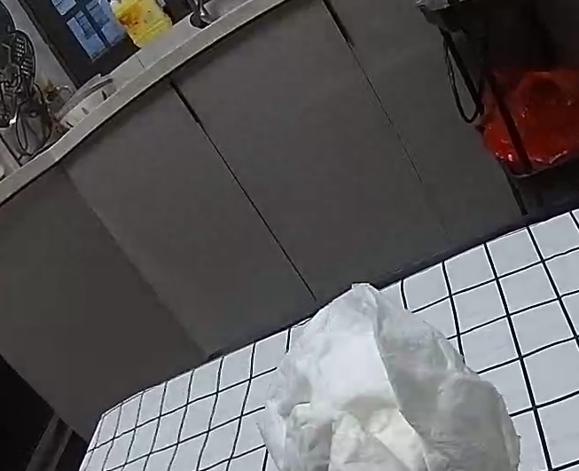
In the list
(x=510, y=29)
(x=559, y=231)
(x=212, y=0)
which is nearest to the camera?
(x=559, y=231)

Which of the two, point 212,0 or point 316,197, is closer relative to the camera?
point 316,197

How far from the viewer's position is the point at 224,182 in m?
1.226

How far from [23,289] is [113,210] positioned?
0.355m

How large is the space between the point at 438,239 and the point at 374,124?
30.3cm

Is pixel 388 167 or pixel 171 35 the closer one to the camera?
pixel 388 167

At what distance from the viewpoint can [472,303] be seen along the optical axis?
0.394 metres

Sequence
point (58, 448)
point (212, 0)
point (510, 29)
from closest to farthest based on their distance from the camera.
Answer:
1. point (58, 448)
2. point (510, 29)
3. point (212, 0)

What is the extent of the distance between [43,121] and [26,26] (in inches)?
19.66

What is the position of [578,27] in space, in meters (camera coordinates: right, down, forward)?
(0.419, -0.355, 0.729)

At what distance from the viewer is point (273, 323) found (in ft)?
4.505

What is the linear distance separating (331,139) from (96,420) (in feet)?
2.428

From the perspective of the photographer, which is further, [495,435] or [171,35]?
[171,35]

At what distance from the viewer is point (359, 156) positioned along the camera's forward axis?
3.791 feet

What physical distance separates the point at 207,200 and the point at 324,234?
0.926 feet

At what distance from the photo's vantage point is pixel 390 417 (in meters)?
0.110

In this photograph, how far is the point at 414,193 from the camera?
117.1 cm

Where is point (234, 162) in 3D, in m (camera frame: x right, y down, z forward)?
(-0.123, -0.164, 1.206)

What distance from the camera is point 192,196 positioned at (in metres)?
1.252

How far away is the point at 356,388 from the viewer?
116 mm

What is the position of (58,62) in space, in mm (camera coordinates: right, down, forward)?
(-862, -690, 1854)

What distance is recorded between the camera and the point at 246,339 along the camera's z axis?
1.407 meters

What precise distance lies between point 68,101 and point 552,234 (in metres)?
1.569
